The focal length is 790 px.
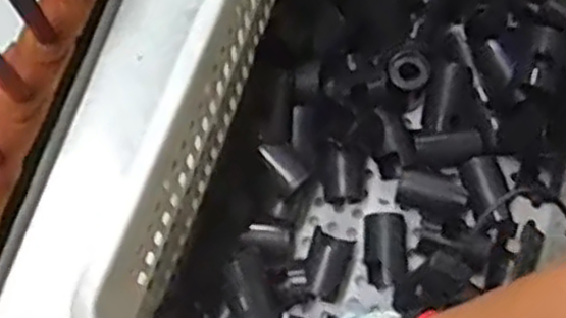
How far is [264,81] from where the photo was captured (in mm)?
741

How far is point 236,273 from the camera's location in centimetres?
70.6

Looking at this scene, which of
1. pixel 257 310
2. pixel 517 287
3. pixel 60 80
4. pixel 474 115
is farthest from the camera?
pixel 474 115

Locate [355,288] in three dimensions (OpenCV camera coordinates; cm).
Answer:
(7.1, 12.8, 77.7)

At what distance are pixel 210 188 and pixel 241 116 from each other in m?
0.073

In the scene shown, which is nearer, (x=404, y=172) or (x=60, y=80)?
(x=60, y=80)

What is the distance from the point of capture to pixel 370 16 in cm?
79.3

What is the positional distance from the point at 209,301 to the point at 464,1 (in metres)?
0.412

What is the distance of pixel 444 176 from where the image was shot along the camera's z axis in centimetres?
78.3

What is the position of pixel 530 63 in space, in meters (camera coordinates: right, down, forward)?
(0.235, -0.090, 0.753)

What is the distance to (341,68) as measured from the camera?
2.527 feet

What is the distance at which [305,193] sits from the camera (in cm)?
79.2

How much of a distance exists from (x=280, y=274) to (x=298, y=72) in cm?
19.2

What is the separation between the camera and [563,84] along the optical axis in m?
0.739

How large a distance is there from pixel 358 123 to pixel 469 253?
6.43 inches

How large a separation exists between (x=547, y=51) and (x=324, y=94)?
210mm

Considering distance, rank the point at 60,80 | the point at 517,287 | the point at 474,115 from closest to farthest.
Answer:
the point at 517,287 → the point at 60,80 → the point at 474,115

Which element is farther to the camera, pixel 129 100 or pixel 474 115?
pixel 474 115

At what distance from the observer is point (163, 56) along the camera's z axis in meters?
0.656

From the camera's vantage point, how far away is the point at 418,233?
78.6 centimetres

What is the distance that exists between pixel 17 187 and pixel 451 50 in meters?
0.470

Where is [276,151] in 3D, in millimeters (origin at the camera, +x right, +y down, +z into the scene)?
(-6, -7, 744)
